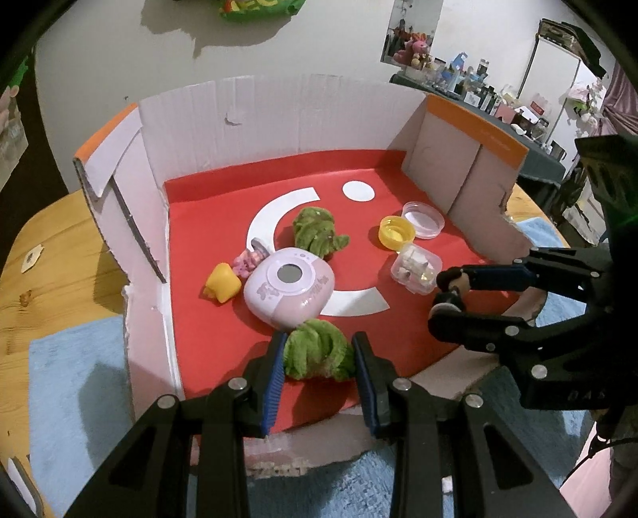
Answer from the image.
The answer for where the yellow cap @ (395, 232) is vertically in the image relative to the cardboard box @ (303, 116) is down.
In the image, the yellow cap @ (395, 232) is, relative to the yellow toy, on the right.
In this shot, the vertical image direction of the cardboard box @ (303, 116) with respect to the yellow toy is up.
